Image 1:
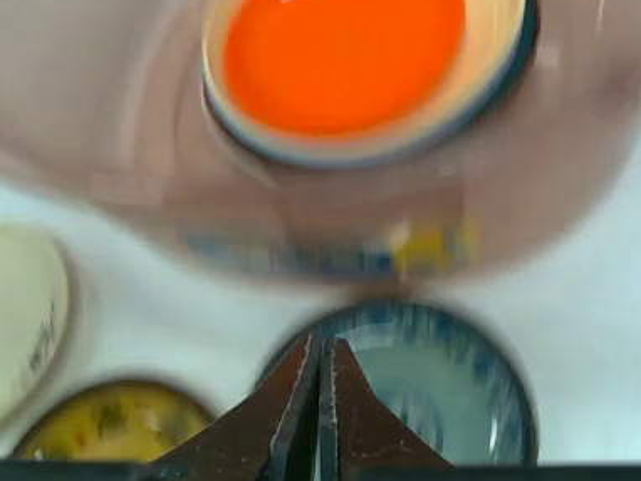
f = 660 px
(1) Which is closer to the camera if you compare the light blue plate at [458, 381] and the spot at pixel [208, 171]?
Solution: Looking at the light blue plate at [458, 381] and the spot at pixel [208, 171], what sits nearer the lens is the light blue plate at [458, 381].
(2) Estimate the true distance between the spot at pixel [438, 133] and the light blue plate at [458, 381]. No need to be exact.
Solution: The distance separating the spot at pixel [438, 133] and the light blue plate at [458, 381] is roughly 134 millimeters.
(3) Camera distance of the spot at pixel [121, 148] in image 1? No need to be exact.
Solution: The picture puts the spot at pixel [121, 148] in image 1 at a depth of 486 millimeters.
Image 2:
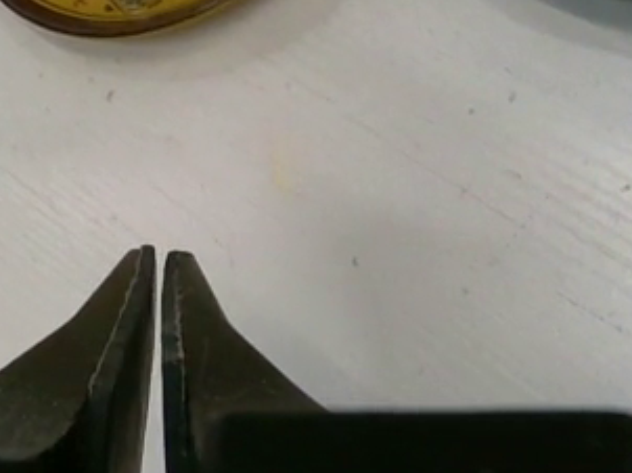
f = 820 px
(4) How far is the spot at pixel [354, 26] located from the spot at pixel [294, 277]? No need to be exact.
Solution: As the crow flies, the spot at pixel [354, 26] to the spot at pixel [294, 277] is 72 millimeters.
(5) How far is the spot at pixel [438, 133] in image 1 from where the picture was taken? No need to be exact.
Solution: Looking through the camera, the spot at pixel [438, 133] in image 1 is about 359 millimeters away.
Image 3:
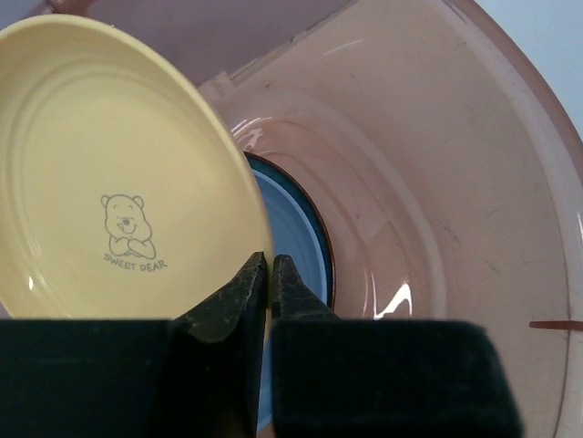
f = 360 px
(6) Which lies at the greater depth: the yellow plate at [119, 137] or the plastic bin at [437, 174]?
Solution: For the yellow plate at [119, 137] versus the plastic bin at [437, 174], the deeper object is the plastic bin.
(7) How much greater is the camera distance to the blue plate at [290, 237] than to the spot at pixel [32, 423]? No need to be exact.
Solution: Relative to the camera, the blue plate at [290, 237] is deeper than the spot at pixel [32, 423] by 221 millimeters.
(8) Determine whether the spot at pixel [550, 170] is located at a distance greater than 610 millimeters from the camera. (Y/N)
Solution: N.
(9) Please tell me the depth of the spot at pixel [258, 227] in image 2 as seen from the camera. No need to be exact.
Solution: In camera coordinates, the spot at pixel [258, 227] in image 2 has a depth of 233 millimeters.
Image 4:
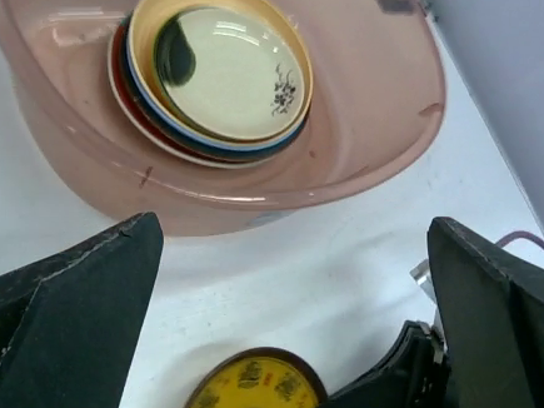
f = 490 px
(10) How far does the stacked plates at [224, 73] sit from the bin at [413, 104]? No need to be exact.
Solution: The straight-line distance between the bin at [413, 104] and the stacked plates at [224, 73] is 196 millimeters.
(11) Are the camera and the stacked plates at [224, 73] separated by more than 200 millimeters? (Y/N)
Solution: Y.
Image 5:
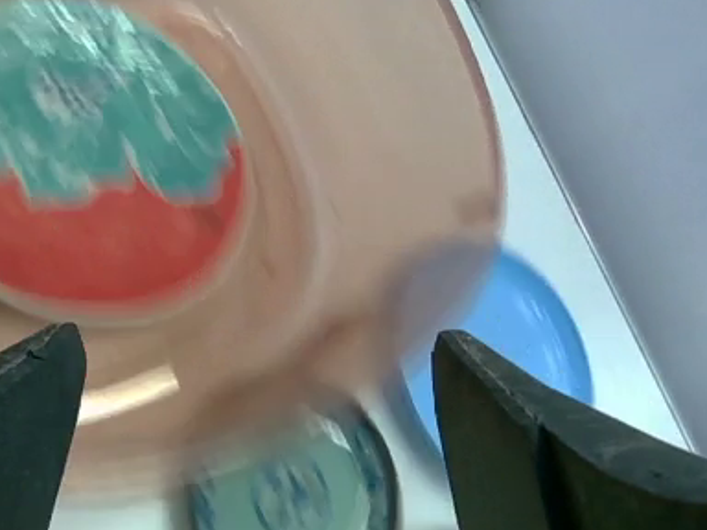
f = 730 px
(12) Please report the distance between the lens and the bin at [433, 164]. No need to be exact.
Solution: The distance from the camera to the bin at [433, 164] is 634 millimeters.
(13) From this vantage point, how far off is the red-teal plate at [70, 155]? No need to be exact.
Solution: Judging by eye, the red-teal plate at [70, 155] is 414 millimeters from the camera.
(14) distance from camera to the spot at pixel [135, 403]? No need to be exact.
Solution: From the lens, the spot at pixel [135, 403] is about 412 millimeters away.
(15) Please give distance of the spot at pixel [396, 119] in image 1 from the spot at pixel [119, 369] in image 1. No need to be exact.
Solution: The estimated distance from the spot at pixel [119, 369] in image 1 to the spot at pixel [396, 119] in image 1 is 222 millimeters.
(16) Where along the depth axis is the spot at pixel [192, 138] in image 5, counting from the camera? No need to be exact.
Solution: The estimated depth of the spot at pixel [192, 138] in image 5 from the camera is 462 millimeters.
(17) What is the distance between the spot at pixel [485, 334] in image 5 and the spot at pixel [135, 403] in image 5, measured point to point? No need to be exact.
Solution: The straight-line distance between the spot at pixel [485, 334] in image 5 and the spot at pixel [135, 403] in image 5 is 294 millimeters.
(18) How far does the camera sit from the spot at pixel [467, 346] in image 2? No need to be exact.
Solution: The spot at pixel [467, 346] in image 2 has a depth from the camera of 212 millimeters.
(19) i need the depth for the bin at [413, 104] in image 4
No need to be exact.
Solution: The bin at [413, 104] in image 4 sits 493 millimeters from the camera.
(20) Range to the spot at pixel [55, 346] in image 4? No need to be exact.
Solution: From where the picture was taken, the spot at pixel [55, 346] in image 4 is about 97 millimeters away.
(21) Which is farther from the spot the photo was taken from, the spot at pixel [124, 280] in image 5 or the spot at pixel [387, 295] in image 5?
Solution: As for the spot at pixel [124, 280] in image 5 and the spot at pixel [387, 295] in image 5, the farther away is the spot at pixel [387, 295] in image 5.
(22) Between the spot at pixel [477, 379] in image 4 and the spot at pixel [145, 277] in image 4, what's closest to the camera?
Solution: Comparing how far the spot at pixel [477, 379] in image 4 and the spot at pixel [145, 277] in image 4 are from the camera, the nearer is the spot at pixel [477, 379] in image 4.
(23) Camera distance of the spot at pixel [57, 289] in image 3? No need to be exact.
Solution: In camera coordinates, the spot at pixel [57, 289] in image 3 has a depth of 193 millimeters.
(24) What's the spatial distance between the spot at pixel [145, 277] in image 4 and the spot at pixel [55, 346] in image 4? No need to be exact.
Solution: The 3D distance between the spot at pixel [145, 277] in image 4 and the spot at pixel [55, 346] in image 4 comes to 48 millimeters.
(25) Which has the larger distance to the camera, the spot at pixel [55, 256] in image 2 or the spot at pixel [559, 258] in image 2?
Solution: Between the spot at pixel [55, 256] in image 2 and the spot at pixel [559, 258] in image 2, the more distant from the lens is the spot at pixel [55, 256] in image 2.
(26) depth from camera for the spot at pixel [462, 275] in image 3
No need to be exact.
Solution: In camera coordinates, the spot at pixel [462, 275] in image 3 has a depth of 248 millimeters.
